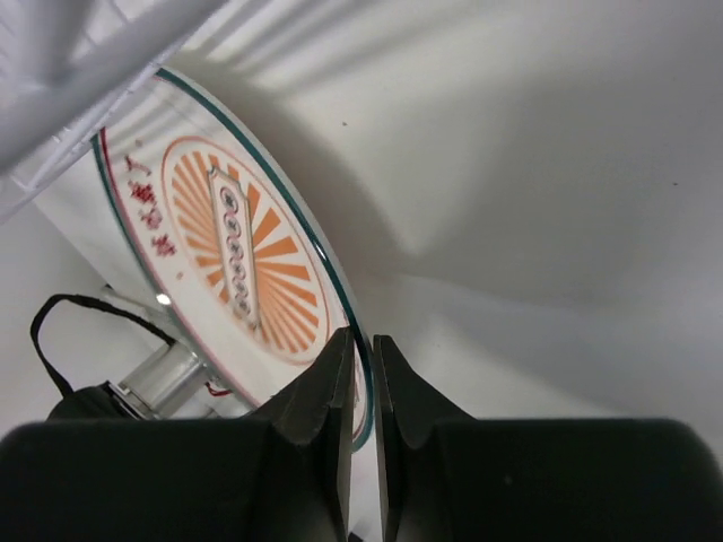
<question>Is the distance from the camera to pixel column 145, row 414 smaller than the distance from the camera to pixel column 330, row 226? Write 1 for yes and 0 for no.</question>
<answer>0</answer>
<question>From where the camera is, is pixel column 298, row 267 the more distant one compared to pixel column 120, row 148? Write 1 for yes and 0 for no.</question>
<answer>0</answer>
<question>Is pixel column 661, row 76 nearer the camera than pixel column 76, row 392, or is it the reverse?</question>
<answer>Pixel column 661, row 76</answer>
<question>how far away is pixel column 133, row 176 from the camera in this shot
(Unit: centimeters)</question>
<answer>About 22.9 cm</answer>
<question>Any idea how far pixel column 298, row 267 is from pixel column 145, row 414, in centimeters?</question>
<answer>About 37.4 cm</answer>
